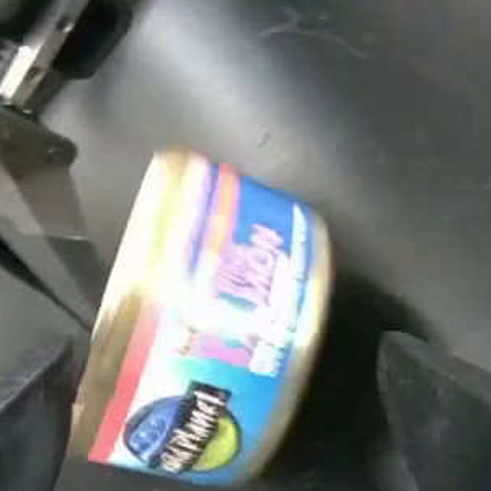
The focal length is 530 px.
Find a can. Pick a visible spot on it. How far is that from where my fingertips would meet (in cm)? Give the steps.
Where the fingertips would meet: at (240, 361), depth ≈ 10.9 cm
Can: at (212, 312), depth ≈ 11.6 cm
Forward = object depth − fingertip depth = 11.6 − 10.9 = 0.7 cm
Right of the fingertips ≈ -0.5 cm
Down from the fingertips ≈ -1.0 cm
Distance = √(forward² + right² + down²) = √(0.7² + (-0.5)² + (-1.0)²) = 1.3 cm
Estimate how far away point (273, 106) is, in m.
0.24
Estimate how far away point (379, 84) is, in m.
0.20
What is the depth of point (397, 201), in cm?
16.9
